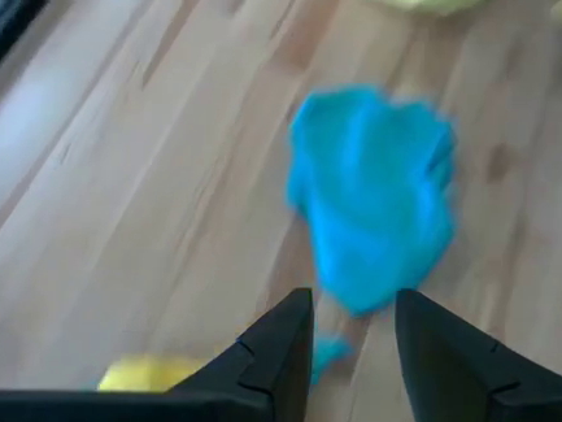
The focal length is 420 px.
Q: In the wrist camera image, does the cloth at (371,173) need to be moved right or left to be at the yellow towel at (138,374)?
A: left
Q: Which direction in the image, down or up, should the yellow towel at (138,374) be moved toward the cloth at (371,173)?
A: up
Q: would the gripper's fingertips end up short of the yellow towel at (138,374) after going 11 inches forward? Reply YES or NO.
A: NO
